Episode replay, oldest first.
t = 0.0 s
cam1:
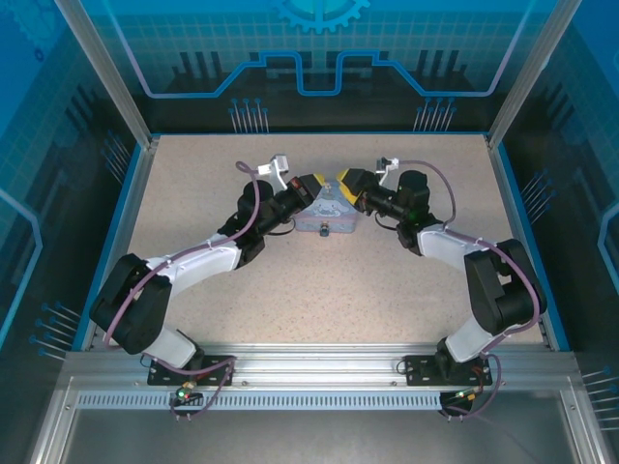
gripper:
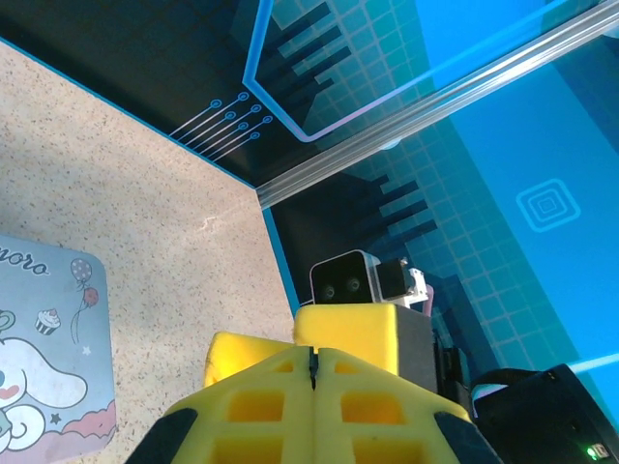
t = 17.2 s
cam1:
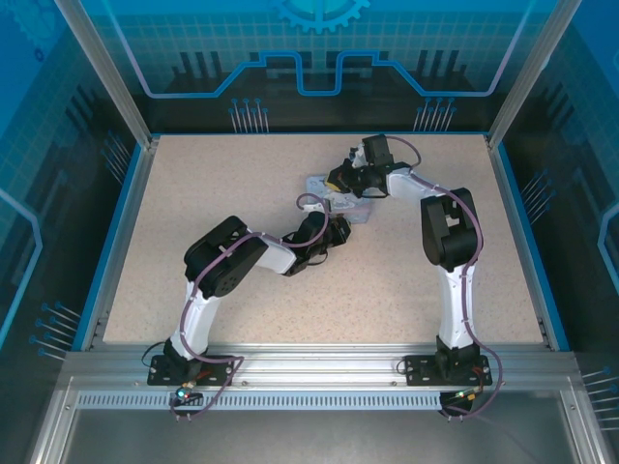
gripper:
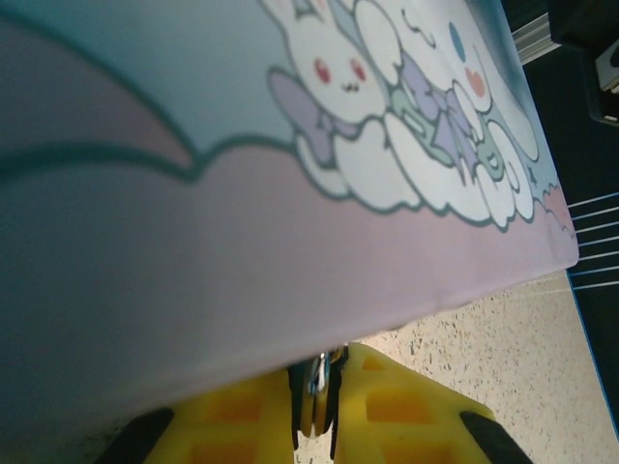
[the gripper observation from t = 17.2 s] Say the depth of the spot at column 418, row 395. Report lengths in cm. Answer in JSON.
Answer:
{"value_cm": 6.8}
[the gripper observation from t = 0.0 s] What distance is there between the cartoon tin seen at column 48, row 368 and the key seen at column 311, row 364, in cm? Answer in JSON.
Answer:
{"value_cm": 20.5}
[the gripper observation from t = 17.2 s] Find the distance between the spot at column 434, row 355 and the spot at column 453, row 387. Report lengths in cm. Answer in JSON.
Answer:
{"value_cm": 2.1}
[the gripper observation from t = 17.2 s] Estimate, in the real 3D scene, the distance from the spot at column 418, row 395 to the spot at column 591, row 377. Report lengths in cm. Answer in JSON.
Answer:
{"value_cm": 46.2}
